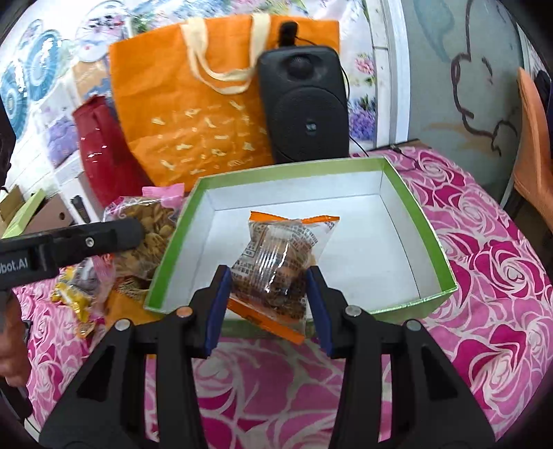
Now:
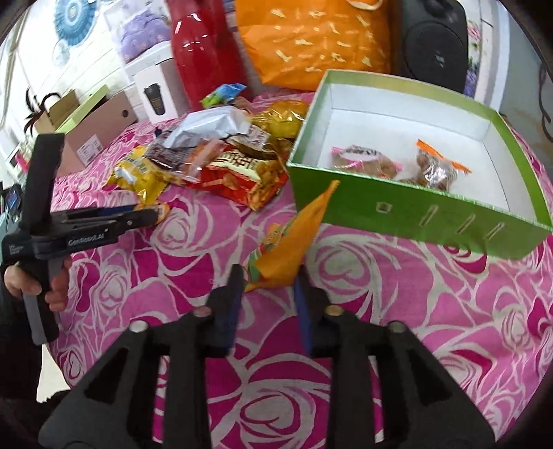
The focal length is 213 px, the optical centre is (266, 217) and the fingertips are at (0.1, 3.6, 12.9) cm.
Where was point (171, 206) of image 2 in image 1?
[98, 322]
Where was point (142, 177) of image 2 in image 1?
[74, 298]
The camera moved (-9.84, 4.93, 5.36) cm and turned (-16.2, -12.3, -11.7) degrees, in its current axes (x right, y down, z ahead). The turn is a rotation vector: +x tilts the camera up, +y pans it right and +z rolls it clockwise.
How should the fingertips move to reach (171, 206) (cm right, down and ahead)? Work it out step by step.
In image 1: (98, 322)
Lens distortion: too large to triangulate
Depth ≈ 23.4 cm
Right of the camera ≈ -11.2 cm
Down from the camera ≈ -1.4 cm
From the fingertips = (right, down, depth) − fingertips = (-11.2, -1.4, 23.4) − (0.1, 3.6, 12.9) = (-11.3, -5.0, 10.5) cm
Would the fingertips close on that exact spot? no
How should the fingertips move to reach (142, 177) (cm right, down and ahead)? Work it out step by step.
In image 1: (74, 298)
Lens distortion: too large to triangulate
Depth ≈ 23.8 cm
Right of the camera ≈ -16.1 cm
Down from the camera ≈ -5.2 cm
From the fingertips = (right, down, depth) − fingertips = (-16.1, -5.2, 23.8) − (0.1, 3.6, 12.9) = (-16.2, -8.8, 10.9) cm
Would the fingertips close on that exact spot? no
